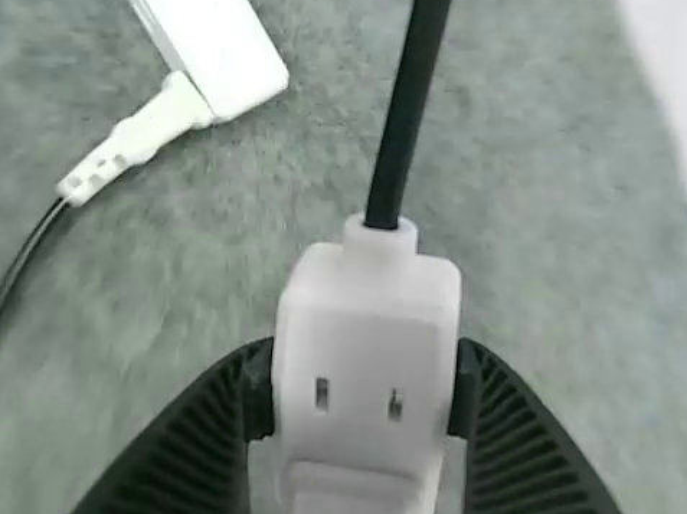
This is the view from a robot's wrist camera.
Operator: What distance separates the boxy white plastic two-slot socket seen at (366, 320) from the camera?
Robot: 11.9 cm
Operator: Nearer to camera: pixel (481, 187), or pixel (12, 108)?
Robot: Pixel (12, 108)
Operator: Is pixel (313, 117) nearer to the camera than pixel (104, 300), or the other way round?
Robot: Pixel (104, 300)
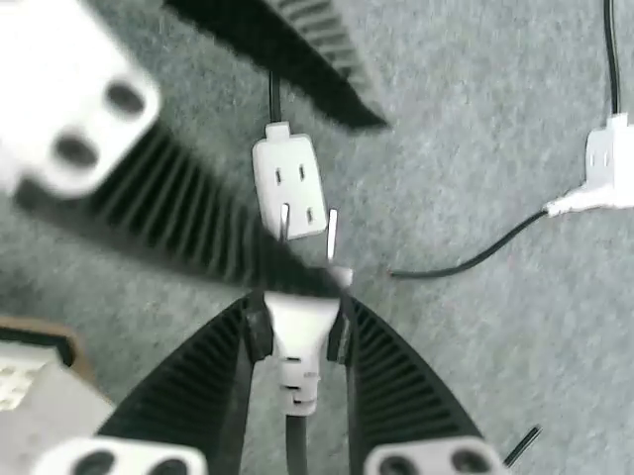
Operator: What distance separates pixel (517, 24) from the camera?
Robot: 27.8 cm
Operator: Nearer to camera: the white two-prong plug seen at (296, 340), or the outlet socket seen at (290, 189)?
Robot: The white two-prong plug
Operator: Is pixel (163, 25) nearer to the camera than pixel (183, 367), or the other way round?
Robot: Pixel (183, 367)
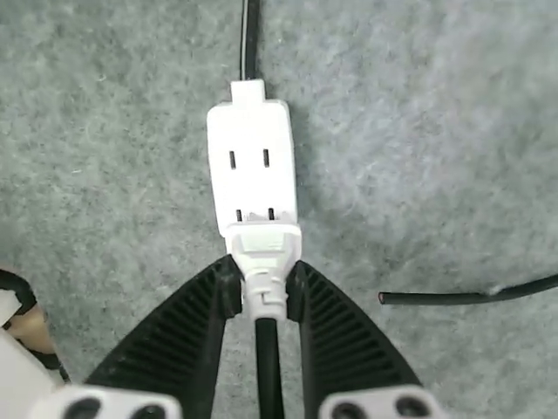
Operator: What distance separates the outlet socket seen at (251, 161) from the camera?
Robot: 13.5 cm
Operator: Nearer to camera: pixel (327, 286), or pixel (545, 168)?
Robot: Pixel (327, 286)
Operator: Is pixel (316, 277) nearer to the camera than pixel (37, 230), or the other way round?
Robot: Pixel (316, 277)
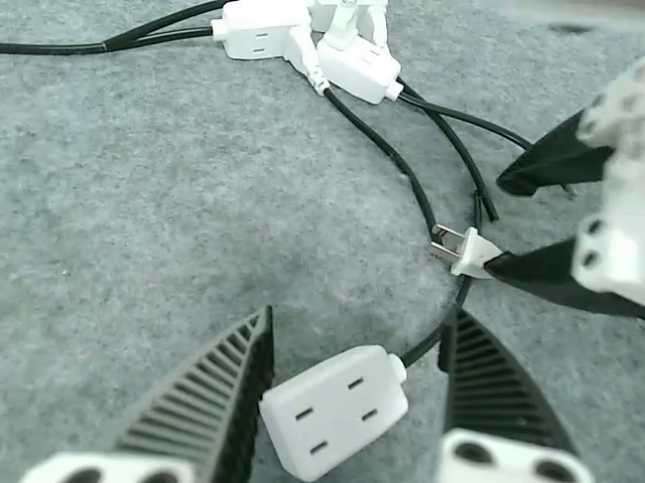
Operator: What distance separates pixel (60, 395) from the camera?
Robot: 13.8 cm
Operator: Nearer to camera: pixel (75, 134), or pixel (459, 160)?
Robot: Pixel (75, 134)
